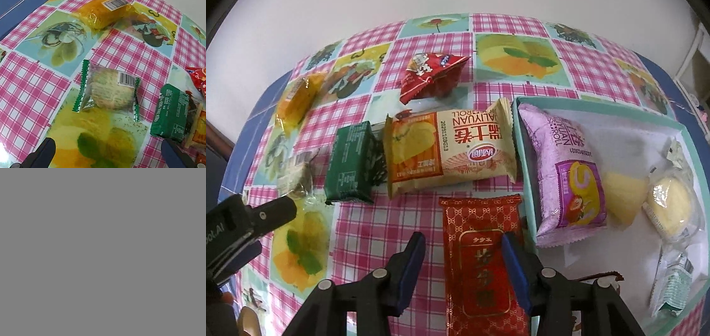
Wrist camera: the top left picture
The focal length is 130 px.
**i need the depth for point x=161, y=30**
23.1 centimetres

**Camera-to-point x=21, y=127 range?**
12.9 centimetres

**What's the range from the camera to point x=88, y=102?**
13.7 centimetres

